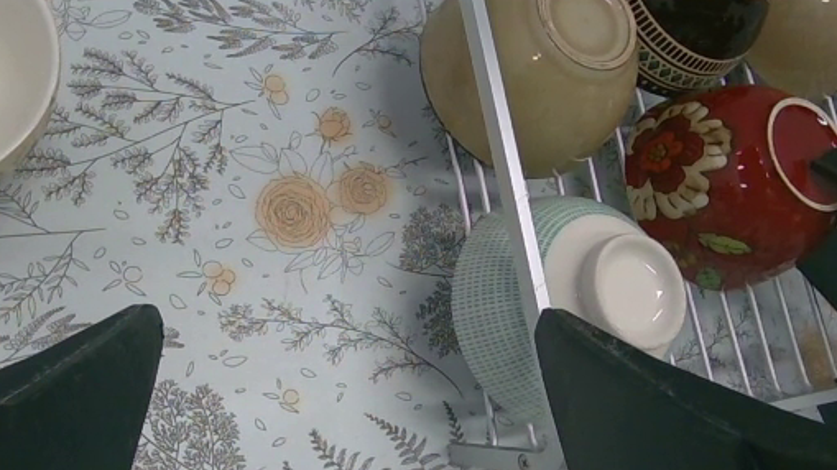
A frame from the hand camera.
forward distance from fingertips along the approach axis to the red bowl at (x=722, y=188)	0.14 m
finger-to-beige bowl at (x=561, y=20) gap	0.20 m
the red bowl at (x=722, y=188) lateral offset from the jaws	0.18 m to the right
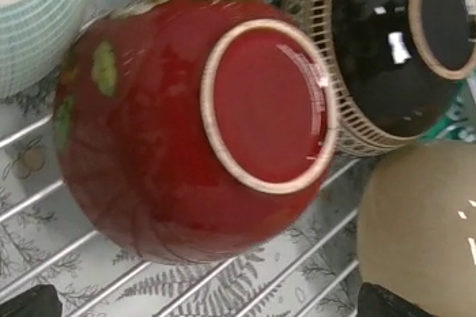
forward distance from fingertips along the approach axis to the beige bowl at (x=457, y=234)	0.08 m
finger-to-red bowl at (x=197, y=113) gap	0.06 m
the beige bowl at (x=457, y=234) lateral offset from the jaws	0.12 m to the right
